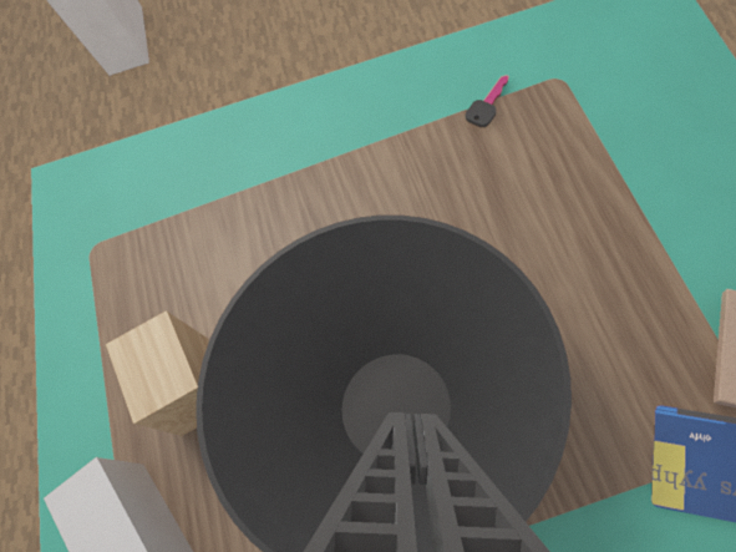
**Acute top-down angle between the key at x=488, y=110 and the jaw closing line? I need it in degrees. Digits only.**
58

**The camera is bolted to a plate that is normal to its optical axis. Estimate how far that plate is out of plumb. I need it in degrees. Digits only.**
65

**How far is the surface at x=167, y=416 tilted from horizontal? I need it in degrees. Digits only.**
90

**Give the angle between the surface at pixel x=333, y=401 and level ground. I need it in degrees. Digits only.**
51

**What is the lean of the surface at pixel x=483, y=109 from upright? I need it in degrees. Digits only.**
90

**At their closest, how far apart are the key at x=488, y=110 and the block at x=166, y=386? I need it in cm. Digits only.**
23

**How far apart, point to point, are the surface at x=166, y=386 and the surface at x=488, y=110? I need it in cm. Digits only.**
28

